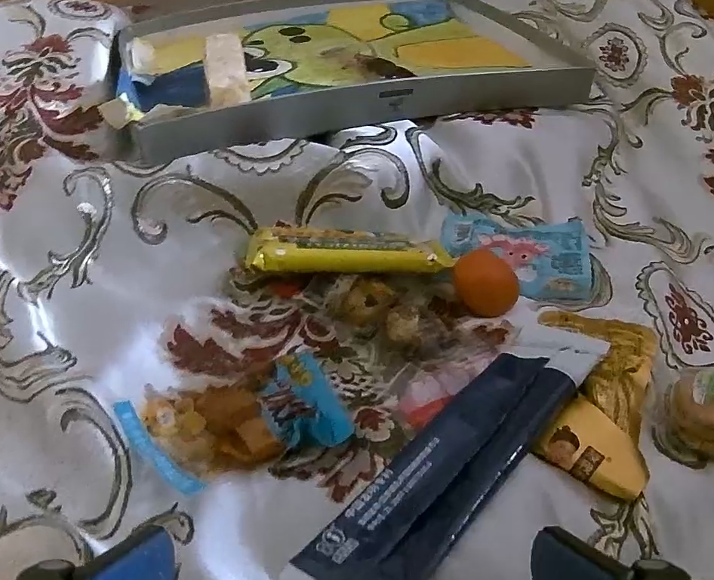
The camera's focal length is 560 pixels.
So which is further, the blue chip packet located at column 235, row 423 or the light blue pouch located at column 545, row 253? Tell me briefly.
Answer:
The more distant is the light blue pouch.
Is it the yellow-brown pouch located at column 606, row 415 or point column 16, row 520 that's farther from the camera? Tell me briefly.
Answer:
The yellow-brown pouch located at column 606, row 415 is farther.
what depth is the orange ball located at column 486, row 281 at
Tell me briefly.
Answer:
About 27.5 centimetres from the camera.
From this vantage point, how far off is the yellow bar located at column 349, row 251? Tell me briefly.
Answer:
28.1 centimetres from the camera.
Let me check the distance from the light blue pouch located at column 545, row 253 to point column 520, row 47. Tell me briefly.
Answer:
Roughly 27.2 centimetres in a straight line.
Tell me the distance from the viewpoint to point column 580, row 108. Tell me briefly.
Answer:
That's 41.0 centimetres.
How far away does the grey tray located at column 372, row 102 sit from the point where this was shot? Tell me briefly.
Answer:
I'd estimate 35.3 centimetres.
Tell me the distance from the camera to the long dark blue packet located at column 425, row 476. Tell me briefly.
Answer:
It's about 18.2 centimetres away.
